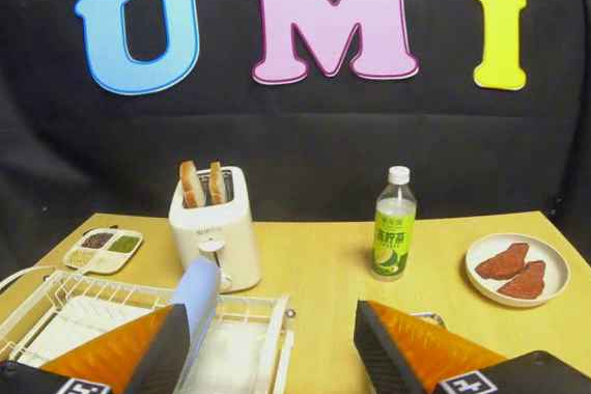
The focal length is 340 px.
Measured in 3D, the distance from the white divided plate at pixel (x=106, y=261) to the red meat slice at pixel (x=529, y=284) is 77.0 centimeters.
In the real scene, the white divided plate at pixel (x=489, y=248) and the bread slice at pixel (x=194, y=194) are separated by 54.4 centimeters, point to point.
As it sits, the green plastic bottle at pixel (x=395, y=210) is 21.0 centimeters tall.
